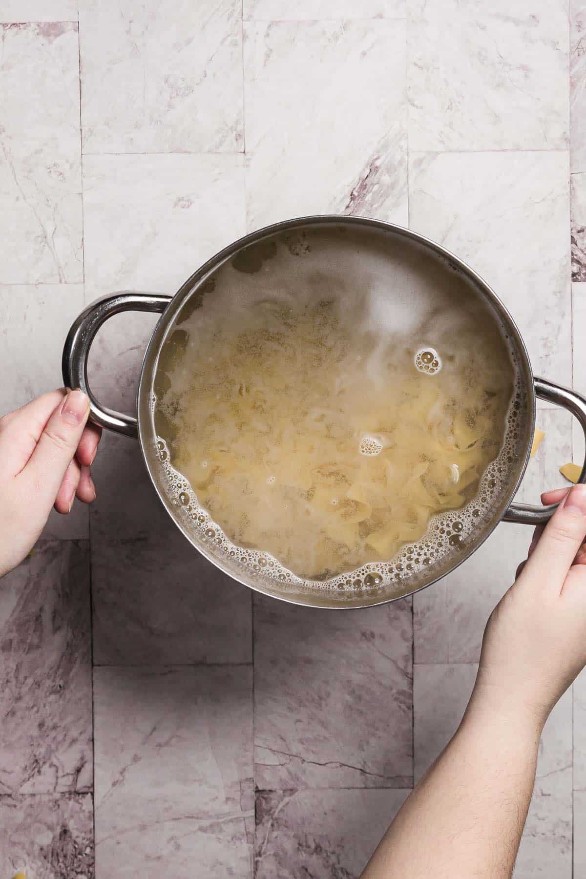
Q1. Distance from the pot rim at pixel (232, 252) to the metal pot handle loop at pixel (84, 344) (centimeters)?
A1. 9.8 centimeters

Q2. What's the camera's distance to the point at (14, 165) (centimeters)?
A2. 54.5 centimeters

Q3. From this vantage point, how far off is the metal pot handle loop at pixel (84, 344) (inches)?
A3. 17.3 inches

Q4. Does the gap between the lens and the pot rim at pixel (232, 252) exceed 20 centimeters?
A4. yes

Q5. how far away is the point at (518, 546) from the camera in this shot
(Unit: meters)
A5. 0.555 meters

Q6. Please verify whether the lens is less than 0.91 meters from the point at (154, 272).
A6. yes

